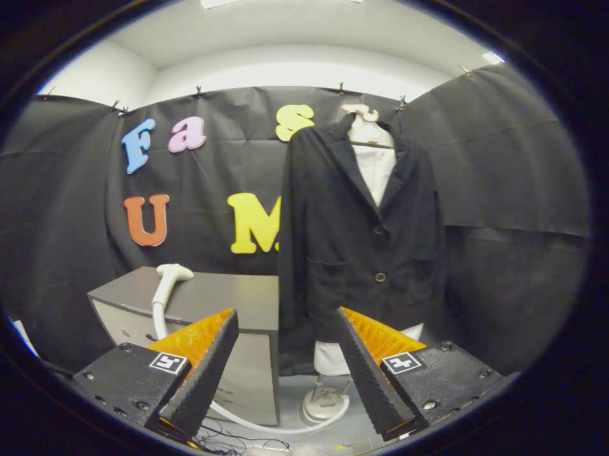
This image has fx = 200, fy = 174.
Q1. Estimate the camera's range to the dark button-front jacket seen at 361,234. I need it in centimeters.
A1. 42.8 cm

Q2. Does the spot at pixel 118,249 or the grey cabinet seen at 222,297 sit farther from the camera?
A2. the spot at pixel 118,249

